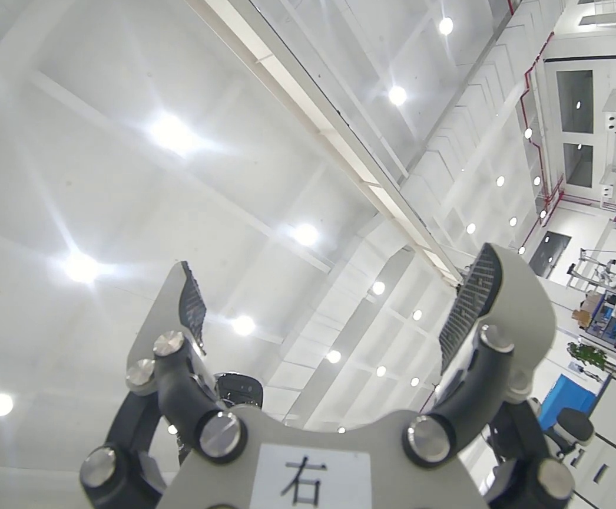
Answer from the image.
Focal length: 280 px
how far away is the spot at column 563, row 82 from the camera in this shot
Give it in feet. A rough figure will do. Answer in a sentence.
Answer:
In camera coordinates, the spot at column 563, row 82 has a depth of 16 feet.
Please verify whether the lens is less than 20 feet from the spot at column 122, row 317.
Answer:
Yes
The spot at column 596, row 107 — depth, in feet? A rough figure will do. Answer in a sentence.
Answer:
Along the camera's viewing axis, the spot at column 596, row 107 is 16 feet out.
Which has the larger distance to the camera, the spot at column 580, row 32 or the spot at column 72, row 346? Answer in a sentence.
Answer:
Depth comparison of the spot at column 580, row 32 and the spot at column 72, row 346: the farther is the spot at column 580, row 32.
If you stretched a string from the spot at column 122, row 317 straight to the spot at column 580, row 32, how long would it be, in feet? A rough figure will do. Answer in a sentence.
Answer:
The real-world distance between the spot at column 122, row 317 and the spot at column 580, row 32 is approximately 27 feet.
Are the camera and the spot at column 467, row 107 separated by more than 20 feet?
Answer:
No
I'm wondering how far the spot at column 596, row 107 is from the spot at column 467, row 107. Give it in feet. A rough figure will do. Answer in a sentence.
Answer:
The direct distance between the spot at column 467, row 107 and the spot at column 596, row 107 works out to 11 feet.
